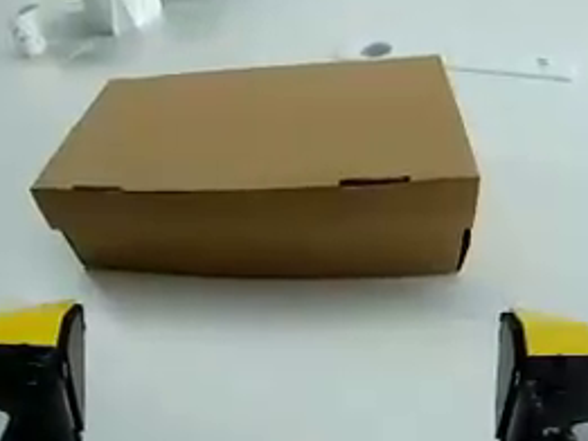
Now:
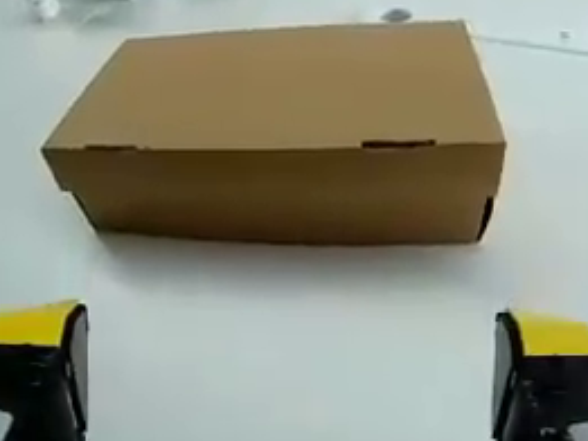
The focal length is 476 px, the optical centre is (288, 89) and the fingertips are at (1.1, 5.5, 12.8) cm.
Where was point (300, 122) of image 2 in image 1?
[280, 162]
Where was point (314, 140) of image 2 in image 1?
[293, 179]
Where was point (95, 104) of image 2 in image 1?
[82, 144]
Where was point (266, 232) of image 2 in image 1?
[251, 268]
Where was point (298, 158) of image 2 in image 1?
[278, 197]
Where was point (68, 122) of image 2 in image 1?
[56, 162]
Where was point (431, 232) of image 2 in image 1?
[411, 264]
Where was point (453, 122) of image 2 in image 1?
[428, 158]
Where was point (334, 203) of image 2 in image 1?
[315, 238]
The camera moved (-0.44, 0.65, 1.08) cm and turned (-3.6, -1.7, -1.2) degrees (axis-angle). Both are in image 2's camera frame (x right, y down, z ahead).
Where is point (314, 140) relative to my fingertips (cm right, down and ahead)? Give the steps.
Match in image 1: (293, 179)
Lens distortion: small
With the camera's turn undone = (293, 179) rotated by (3.6, 1.7, 1.2) degrees = (305, 149)
Parallax in x = 305 - 314 = -9 px, too small to triangulate
Depth: about 26.4 cm
Right of the camera = (x - centre x) * depth / focal length = (314 - 288) * 26.4 / 476 = 1.4 cm
Down from the camera = (y - centre y) * depth / focal length = (140 - 89) * 26.4 / 476 = 2.8 cm
From the fingertips = (right, down, depth) - fingertips = (1.4, 2.8, 26.4) - (1.1, 5.5, 12.8) = (0.3, -2.7, 13.6) cm
Between the fingers? no
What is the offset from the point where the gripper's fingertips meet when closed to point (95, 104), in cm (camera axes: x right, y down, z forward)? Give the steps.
Match in image 1: (82, 144)
Lens distortion: too large to triangulate
Depth: about 33.2 cm
Right of the camera: about -14.3 cm
Down from the camera: about 1.1 cm
From the fingertips = (right, down, depth) - fingertips = (-14.3, 1.1, 33.2) - (1.1, 5.5, 12.8) = (-15.4, -4.4, 20.4) cm
Between the fingers? no
